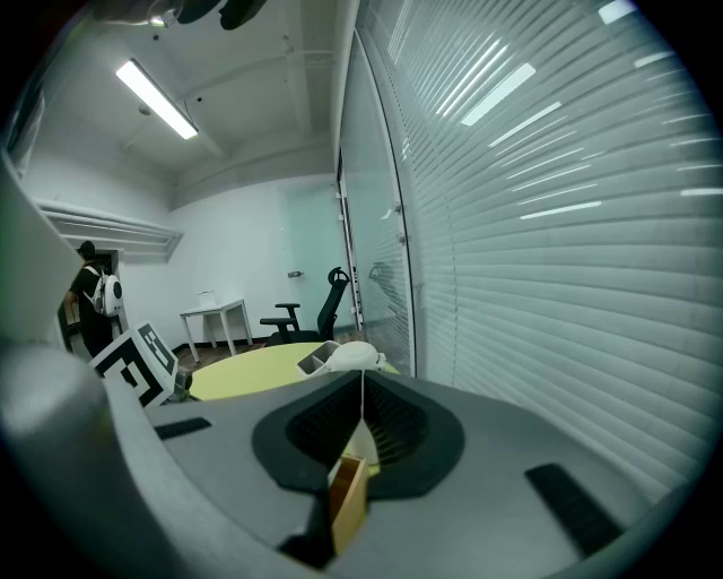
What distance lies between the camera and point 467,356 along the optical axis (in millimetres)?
315

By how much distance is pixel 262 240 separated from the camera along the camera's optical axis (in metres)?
1.988

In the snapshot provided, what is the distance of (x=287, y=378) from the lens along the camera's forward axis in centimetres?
45.3

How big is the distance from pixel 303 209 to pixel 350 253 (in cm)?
85.4

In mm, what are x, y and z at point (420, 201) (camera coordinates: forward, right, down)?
(393, 141, -213)

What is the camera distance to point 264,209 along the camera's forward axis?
1960 mm

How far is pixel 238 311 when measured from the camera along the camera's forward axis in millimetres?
1987

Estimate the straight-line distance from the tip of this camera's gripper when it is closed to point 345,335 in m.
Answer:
2.179

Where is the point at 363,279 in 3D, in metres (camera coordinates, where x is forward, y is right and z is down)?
(1.232, -0.010, -0.049)

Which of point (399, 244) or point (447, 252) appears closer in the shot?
point (447, 252)

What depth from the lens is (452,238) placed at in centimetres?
31.7

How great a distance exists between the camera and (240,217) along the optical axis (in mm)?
1914

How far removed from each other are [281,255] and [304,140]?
5.604ft

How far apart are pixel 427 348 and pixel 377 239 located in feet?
1.627

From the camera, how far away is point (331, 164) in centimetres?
203.4

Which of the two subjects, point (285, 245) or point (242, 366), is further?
point (285, 245)

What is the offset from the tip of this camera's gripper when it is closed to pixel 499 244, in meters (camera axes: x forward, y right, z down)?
(0.108, 0.211, -0.116)

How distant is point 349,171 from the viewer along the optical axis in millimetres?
1133

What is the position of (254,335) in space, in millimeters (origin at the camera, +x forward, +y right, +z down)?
(2068, -1508, 669)

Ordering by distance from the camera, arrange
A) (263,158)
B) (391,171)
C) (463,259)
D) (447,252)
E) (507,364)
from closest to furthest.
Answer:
(507,364)
(463,259)
(447,252)
(391,171)
(263,158)

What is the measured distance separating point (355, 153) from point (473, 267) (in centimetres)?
101.5

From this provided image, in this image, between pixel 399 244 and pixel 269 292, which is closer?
pixel 399 244

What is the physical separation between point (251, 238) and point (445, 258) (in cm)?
238.7

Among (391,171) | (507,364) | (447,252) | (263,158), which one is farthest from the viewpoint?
(263,158)

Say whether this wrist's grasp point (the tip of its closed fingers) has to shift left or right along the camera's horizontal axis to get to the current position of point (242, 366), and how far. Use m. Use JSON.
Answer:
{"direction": "left", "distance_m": 0.427}

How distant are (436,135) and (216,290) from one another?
9.146ft

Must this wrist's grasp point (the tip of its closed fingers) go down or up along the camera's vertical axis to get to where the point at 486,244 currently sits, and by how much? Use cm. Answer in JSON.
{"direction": "up", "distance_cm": 12.1}
